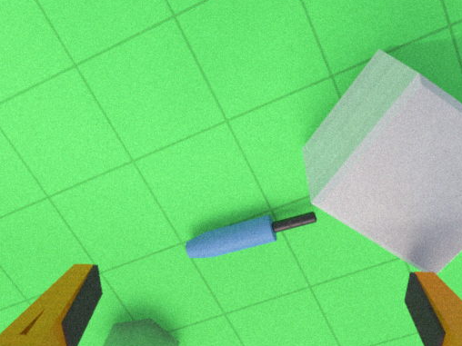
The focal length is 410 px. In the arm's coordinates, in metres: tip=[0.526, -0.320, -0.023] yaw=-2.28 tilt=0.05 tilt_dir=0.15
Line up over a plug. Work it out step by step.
Plug: pixel (243, 235)
Spot straight below the gripper: (259, 194)
Offset right in the image ≈ -0.004 m
Offset up in the image ≈ -0.010 m
Image right, in the arm's axes = (cos(yaw), sin(yaw)) = (cos(-2.28), sin(-2.28)) = (-0.651, -0.759)
Image up, in the arm's axes = (-sin(yaw), cos(yaw)) = (0.759, -0.651)
Move = offset right × image right + offset up × image up = -0.004 × (-0.651, -0.759) + (-0.010) × (0.759, -0.651) = (-0.005, 0.010) m
Goal = tip + move = (0.526, -0.320) + (-0.005, 0.010) = (0.521, -0.310) m
Length of the move = √((-0.005)² + 0.010²) = 0.011 m
Lined up already (within 0.02 m)? 0.011 < 0.02, so yes
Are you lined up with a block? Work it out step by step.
Block: pixel (413, 165)
Spot straight below the gripper: (259, 194)
Offset right in the image ≈ 0.033 m
Offset up in the image ≈ 0.028 m
Image right, in the arm's axes = (cos(yaw), sin(yaw)) = (cos(-2.28), sin(-2.28)) = (-0.651, -0.759)
Image up, in the arm's axes = (-sin(yaw), cos(yaw)) = (0.759, -0.651)
Move = offset right × image right + offset up × image up = 0.033 × (-0.651, -0.759) + 0.028 × (0.759, -0.651) = (0.000, -0.043) m
Goal = tip + move = (0.526, -0.320) + (0.000, -0.043) = (0.526, -0.363) m
Length of the move = √(0.000² + (-0.043)²) = 0.043 m
Lined up (within 0.02 m)? 0.043 ≥ 0.02, so no
